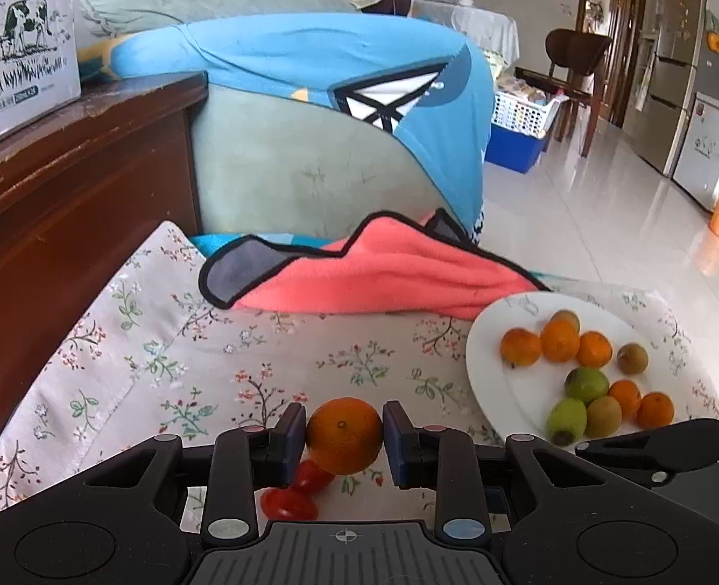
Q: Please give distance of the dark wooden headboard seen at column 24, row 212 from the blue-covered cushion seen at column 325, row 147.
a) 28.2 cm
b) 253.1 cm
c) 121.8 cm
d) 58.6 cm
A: a
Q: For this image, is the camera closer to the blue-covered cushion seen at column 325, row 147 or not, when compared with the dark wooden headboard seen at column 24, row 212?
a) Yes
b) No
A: b
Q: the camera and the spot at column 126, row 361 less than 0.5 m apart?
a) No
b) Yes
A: b
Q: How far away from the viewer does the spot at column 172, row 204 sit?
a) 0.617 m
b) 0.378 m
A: b
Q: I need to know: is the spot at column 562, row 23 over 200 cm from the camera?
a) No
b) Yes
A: b
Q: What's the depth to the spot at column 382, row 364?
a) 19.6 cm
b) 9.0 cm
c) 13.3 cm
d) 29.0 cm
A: d
